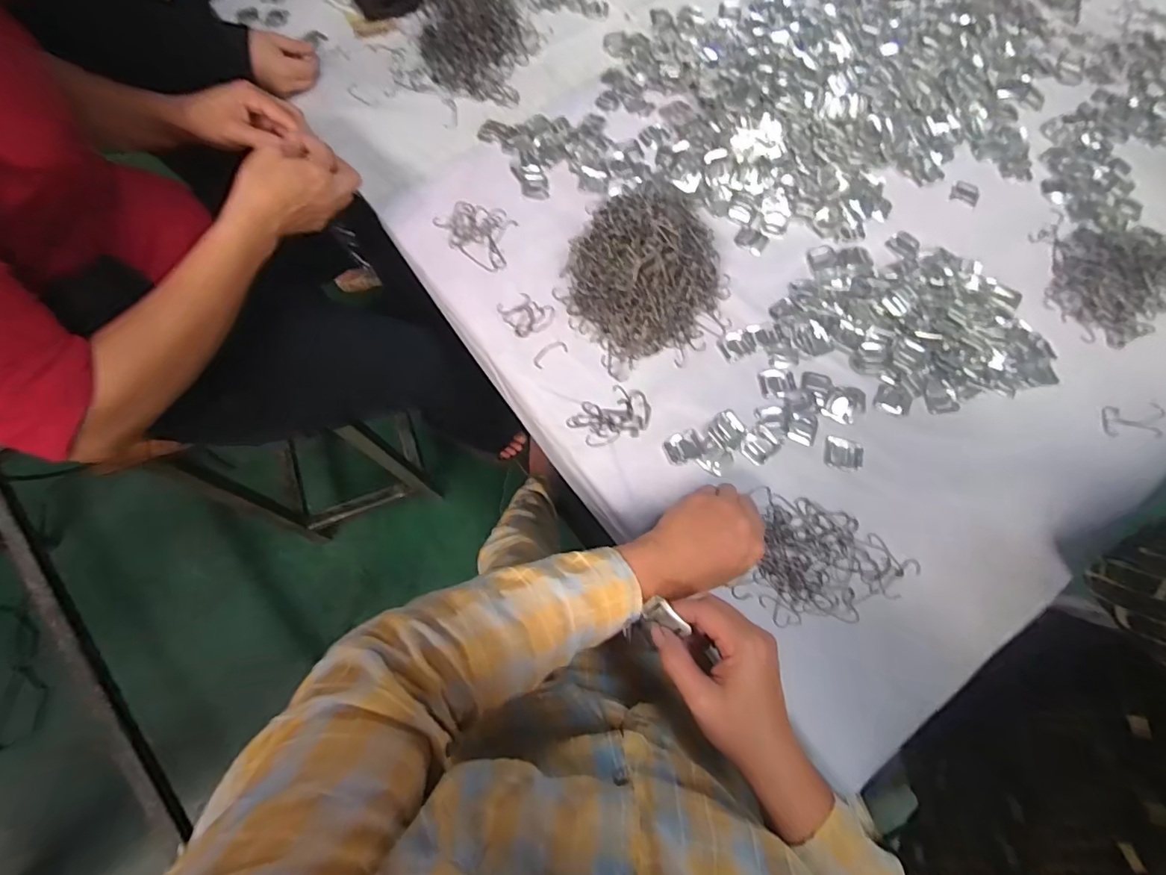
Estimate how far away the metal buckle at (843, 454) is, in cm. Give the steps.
Endpoints: (823, 452), (863, 452)
Physical size ≈ 4.1 cm
Size in pixels = 863 - 823 = 40 px
Focal length ≈ 520 px
Distance from the camera = focal length × physical size / size in pixels = 520 × 4.1 / 40 = 53.3 cm
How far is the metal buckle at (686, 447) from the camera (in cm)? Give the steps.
Endpoints: (665, 453), (703, 441)
Physical size ≈ 4.0 cm
Size in pixels = √((703 - 665)² + (453 - 441)²) = 40 px
Distance from the camera = focal length × physical size / size in pixels = 520 × 4.0 / 40 = 52.0 cm
